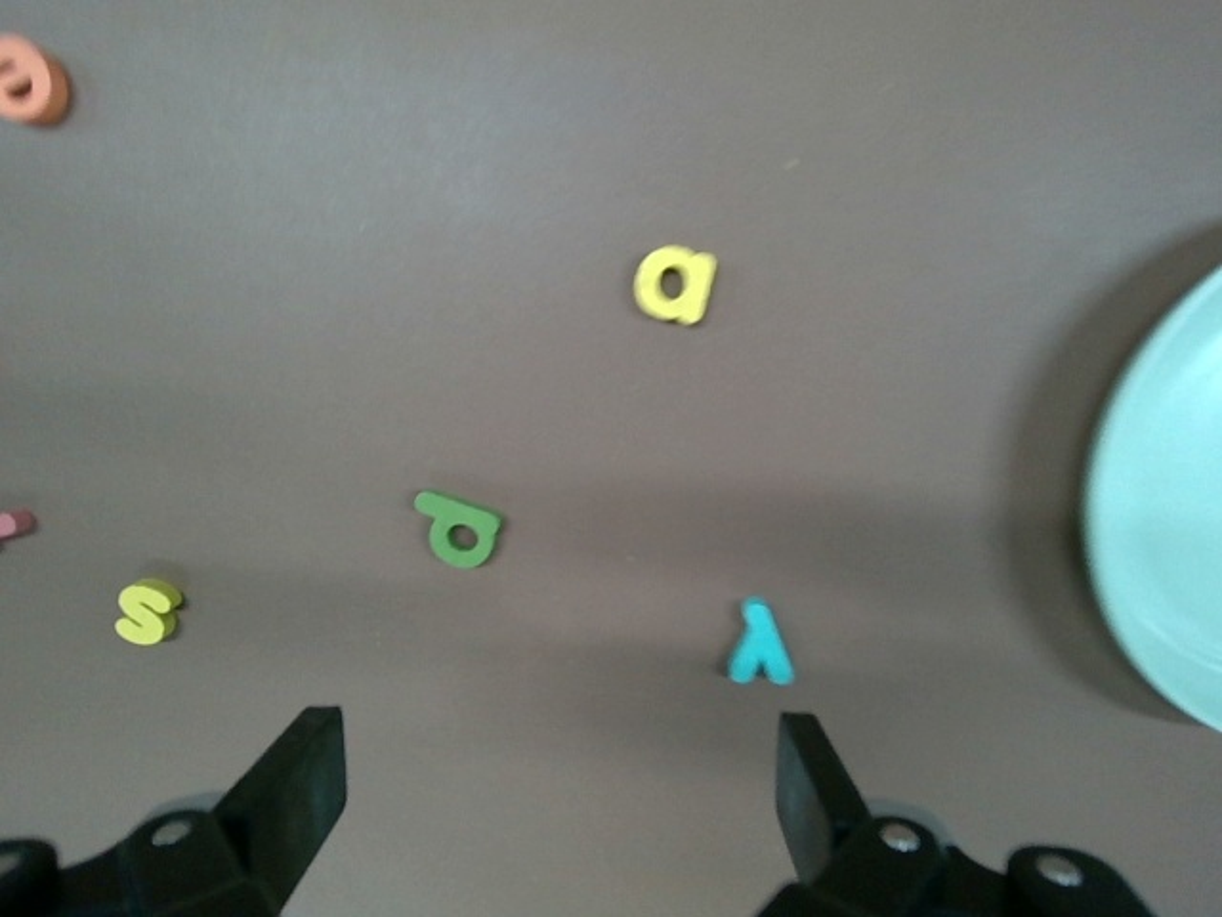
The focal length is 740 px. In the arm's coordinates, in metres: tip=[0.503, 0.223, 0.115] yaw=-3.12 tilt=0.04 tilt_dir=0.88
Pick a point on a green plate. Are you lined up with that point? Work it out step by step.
Green plate: pixel (1169, 537)
Going straight down, the gripper lands at: (593, 569)
Gap right in the image ≈ 0.214 m
Gap up in the image ≈ 0.013 m
Image right, in the arm's axes = (cos(yaw), sin(yaw)) = (cos(-3.12), sin(-3.12)) = (-1.000, -0.022)
Image up, in the arm's axes = (-sin(yaw), cos(yaw)) = (0.022, -1.000)
Move = gap right × image right + gap up × image up = 0.214 × (-1.000, -0.022) + 0.013 × (0.022, -1.000) = (-0.214, -0.018) m
New position = tip + move = (0.503, 0.223) + (-0.214, -0.018) = (0.289, 0.205) m
Distance to move = √((-0.214)² + (-0.018)²) = 0.215 m
Lined up (within 0.02 m)? 0.215 ≥ 0.02, so no
